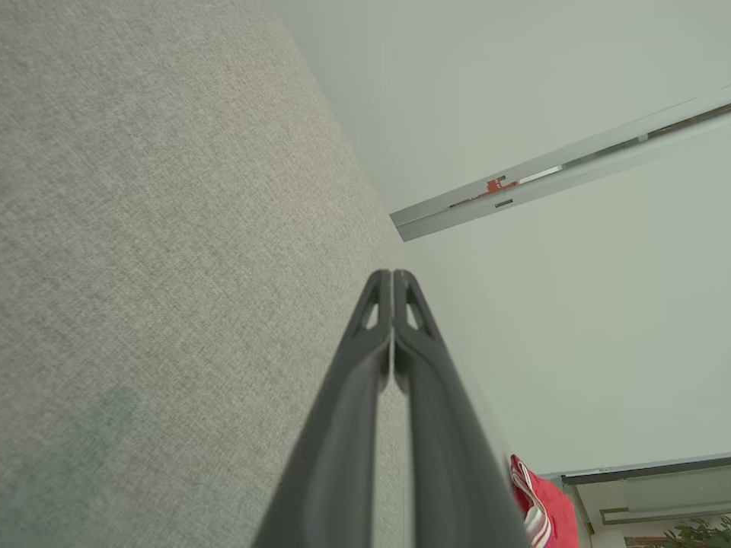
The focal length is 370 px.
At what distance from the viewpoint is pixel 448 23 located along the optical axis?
22.90 inches

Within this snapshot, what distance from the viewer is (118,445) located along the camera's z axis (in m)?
0.141

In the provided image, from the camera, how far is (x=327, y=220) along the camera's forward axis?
0.994 feet

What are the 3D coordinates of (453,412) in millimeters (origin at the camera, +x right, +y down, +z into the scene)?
(15, 23, 63)

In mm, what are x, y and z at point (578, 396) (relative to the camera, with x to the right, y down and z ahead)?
(557, 320, 950)

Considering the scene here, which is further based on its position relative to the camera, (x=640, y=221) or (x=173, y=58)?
(x=640, y=221)

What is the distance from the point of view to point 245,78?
265 mm

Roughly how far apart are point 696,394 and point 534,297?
0.487m

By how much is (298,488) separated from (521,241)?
0.784 metres

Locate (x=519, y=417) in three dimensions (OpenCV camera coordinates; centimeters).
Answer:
(43.6, 40.6, 103.8)

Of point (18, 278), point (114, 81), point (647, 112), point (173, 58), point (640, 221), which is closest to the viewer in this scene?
point (18, 278)

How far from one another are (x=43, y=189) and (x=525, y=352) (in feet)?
3.142

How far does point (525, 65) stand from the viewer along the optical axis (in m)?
0.588

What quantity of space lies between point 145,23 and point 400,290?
0.221 meters

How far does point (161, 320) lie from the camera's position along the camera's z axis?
164mm

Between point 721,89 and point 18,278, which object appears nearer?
point 18,278

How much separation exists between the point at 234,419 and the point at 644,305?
34.97 inches

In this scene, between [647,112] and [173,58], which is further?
[647,112]

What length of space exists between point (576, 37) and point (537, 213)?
305 mm

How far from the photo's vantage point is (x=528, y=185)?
2.275 feet

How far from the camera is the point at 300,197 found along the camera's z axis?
27.9 centimetres

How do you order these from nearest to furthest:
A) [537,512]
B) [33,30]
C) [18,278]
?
[18,278], [33,30], [537,512]

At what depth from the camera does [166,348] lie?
163 millimetres
